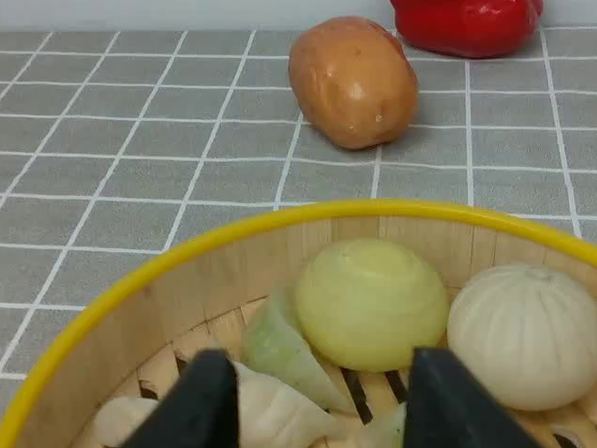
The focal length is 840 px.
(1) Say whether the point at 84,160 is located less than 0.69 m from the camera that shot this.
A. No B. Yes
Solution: B. Yes
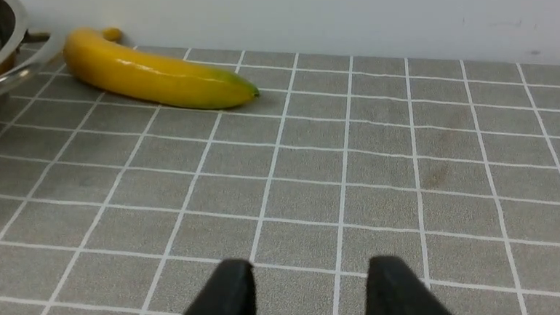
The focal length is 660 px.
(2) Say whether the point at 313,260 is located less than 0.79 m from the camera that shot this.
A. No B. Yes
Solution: B. Yes
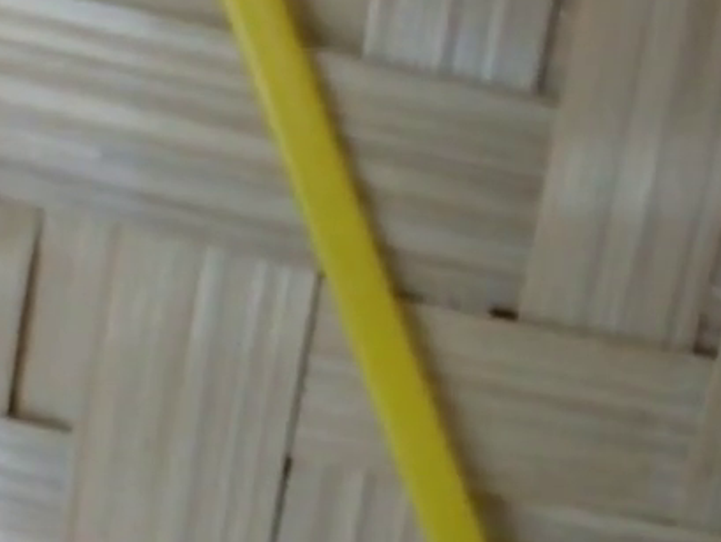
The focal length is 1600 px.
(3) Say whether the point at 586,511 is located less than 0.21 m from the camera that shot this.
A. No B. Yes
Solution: B. Yes
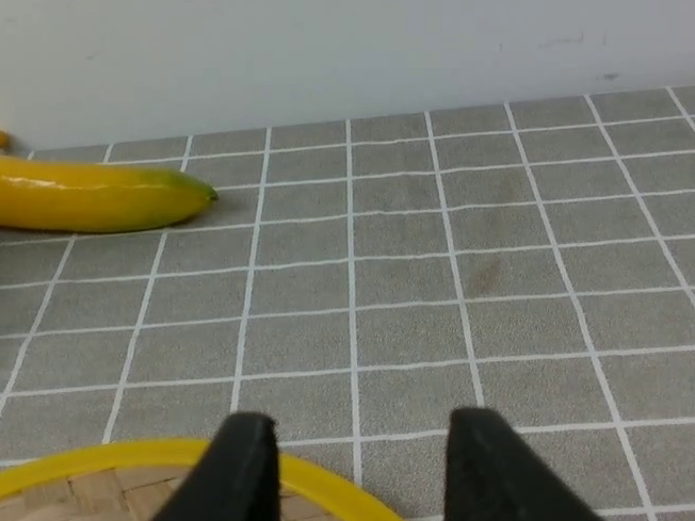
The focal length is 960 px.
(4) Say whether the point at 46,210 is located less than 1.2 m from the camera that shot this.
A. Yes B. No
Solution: A. Yes
